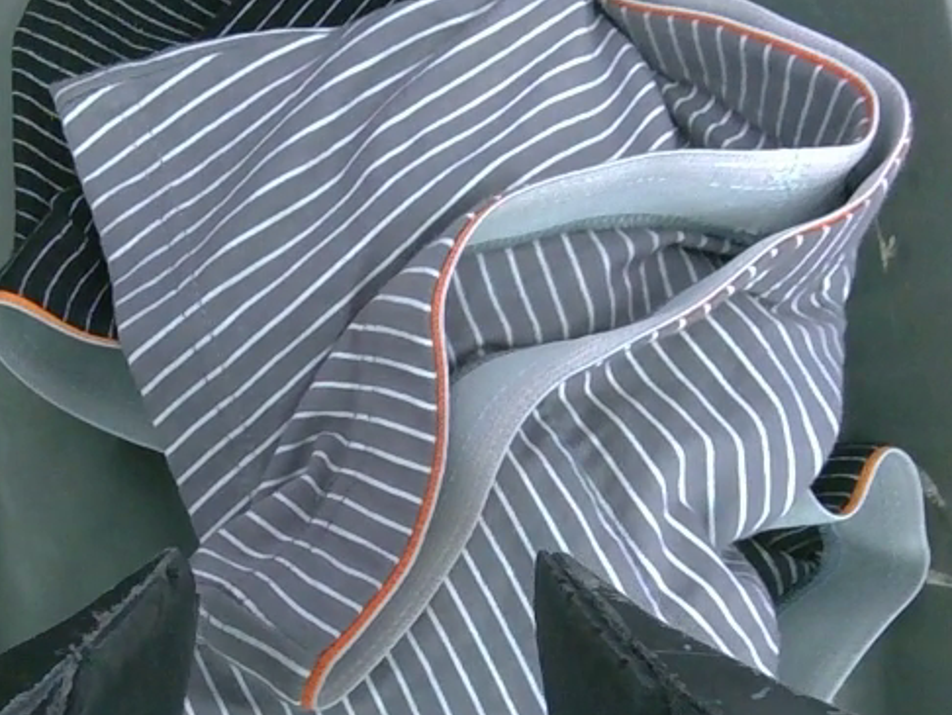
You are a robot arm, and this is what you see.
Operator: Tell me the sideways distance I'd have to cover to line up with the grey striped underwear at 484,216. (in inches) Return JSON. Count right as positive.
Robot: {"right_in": 1.0}
